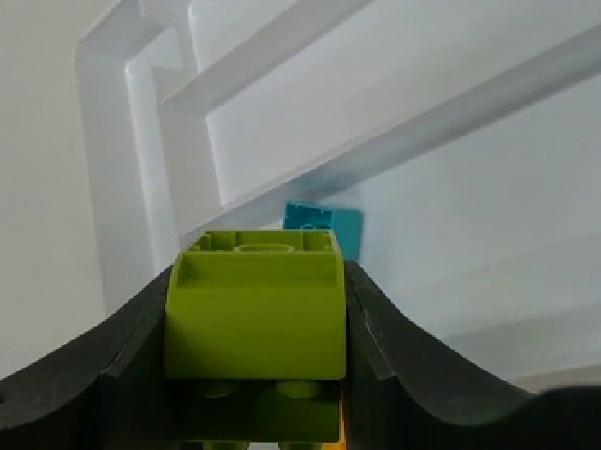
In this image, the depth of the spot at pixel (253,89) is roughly 36 cm.
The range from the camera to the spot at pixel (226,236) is 15 cm.
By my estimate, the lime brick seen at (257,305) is 11 cm from the camera.
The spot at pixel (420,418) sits 6 cm from the camera.
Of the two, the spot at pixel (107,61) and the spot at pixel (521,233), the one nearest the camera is the spot at pixel (521,233).
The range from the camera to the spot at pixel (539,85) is 24 cm.
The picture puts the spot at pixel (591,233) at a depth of 23 cm.
